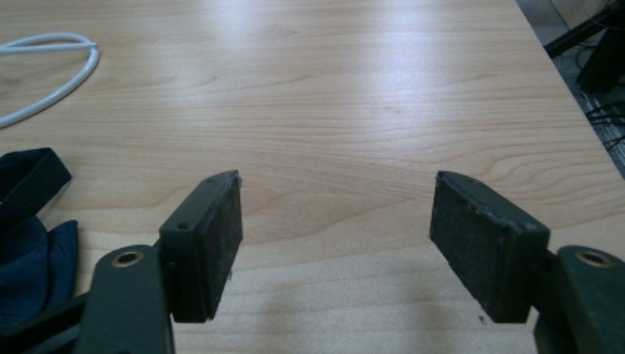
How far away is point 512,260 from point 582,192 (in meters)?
0.10

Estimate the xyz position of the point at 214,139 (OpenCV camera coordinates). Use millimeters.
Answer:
(-55, -21, 182)

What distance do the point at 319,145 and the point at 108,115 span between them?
14.4cm

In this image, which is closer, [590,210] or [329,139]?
[590,210]

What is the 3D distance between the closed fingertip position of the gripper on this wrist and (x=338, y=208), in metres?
0.03

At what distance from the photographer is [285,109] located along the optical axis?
0.19 metres

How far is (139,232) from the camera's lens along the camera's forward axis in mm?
146

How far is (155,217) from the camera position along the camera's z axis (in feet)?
0.49

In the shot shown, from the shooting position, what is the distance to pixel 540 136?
159 millimetres

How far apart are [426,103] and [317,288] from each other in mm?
122

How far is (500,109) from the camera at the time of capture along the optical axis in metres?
0.17

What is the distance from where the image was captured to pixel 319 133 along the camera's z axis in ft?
0.58

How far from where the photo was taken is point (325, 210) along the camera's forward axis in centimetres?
14.3

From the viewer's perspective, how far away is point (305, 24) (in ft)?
0.86

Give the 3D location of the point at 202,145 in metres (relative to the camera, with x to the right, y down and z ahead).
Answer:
(-0.061, -0.017, 0.179)

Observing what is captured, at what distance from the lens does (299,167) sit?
16.1cm

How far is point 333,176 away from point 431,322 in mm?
75

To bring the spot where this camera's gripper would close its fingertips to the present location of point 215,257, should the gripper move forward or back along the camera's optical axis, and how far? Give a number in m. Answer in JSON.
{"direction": "back", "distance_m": 0.036}

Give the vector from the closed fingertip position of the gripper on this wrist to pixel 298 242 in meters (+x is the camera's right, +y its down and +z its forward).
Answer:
(-0.014, 0.021, 0.022)

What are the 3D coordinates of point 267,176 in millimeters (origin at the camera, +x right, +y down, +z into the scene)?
(-22, 0, 160)

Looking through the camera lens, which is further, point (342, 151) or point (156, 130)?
point (156, 130)

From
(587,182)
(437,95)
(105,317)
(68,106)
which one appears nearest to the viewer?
(105,317)

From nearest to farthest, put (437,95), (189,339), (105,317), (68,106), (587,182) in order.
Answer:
(105,317) → (189,339) → (587,182) → (437,95) → (68,106)

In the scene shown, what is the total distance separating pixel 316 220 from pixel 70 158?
15.2cm

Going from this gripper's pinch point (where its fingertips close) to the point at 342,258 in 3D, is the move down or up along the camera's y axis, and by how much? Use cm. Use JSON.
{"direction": "down", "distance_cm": 2.6}
